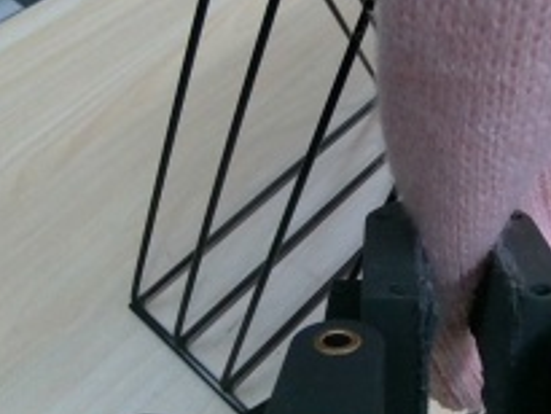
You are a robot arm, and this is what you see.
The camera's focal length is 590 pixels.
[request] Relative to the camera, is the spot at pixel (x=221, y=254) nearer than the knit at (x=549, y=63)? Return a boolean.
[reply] false
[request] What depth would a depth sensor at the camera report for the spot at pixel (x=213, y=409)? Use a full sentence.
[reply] The z-distance from the camera to the spot at pixel (x=213, y=409) is 27.4 cm.
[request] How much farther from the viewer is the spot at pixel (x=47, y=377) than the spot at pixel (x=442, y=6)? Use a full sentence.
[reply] The extra depth of the spot at pixel (x=47, y=377) over the spot at pixel (x=442, y=6) is 22.2 cm.
